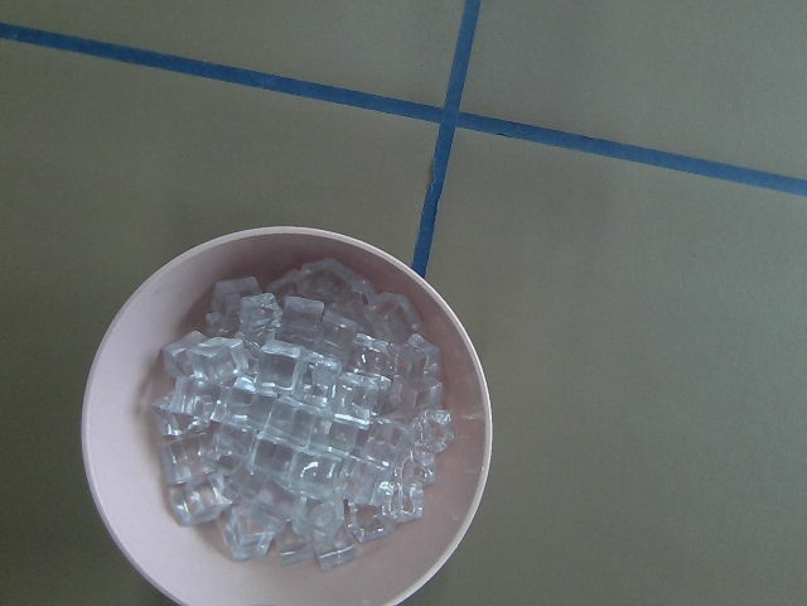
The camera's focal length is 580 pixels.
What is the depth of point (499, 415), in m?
0.383
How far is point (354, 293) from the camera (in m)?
0.337
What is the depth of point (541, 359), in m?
0.382
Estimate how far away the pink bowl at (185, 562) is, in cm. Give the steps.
Real size ≈ 20.0 cm
Edges: (83, 416), (489, 416)
Size in pixels = 489 - 83 = 406 px
Distance from the camera = focal length × real size / size in pixels = 580 × 20.0 / 406 = 28.6 cm
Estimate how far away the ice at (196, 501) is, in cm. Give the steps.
Real size ≈ 2.7 cm
Edges: (173, 509), (221, 493)
Size in pixels = √((221 - 173)² + (509 - 493)²) = 51 px
Distance from the camera = focal length × real size / size in pixels = 580 × 2.7 / 51 = 30.7 cm
